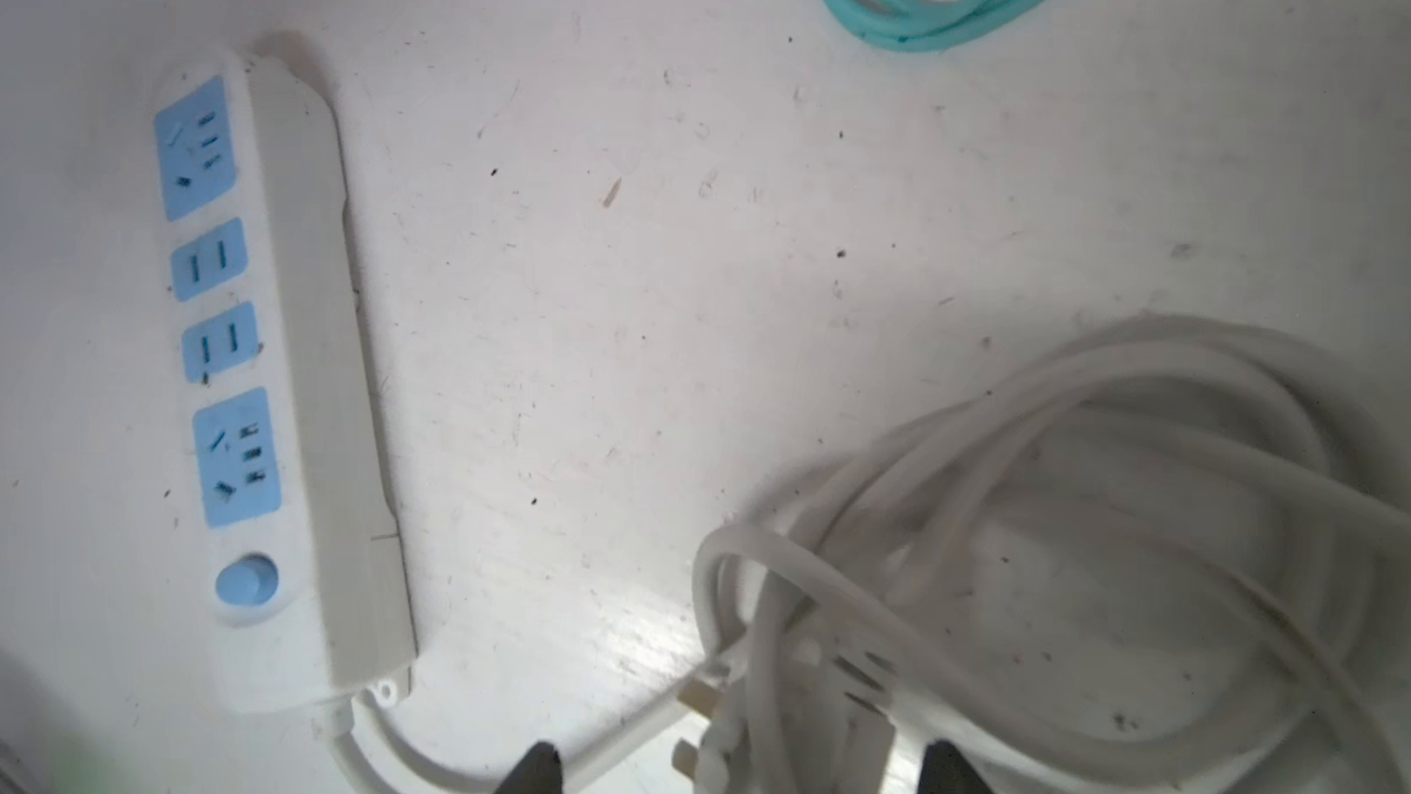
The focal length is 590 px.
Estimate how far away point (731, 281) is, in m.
0.152
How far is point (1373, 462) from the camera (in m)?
0.112
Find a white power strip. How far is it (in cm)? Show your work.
Position in the image: (309, 610)
Edge pixels: (224, 48), (321, 701)
Apparent span = √((321 - 224)² + (701 - 48)²) = 660 px
Real span ≈ 18.4 cm
Depth = focal length · real span / apparent span = 590 · 18.4 / 660 = 16.4 cm
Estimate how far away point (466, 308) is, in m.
0.180
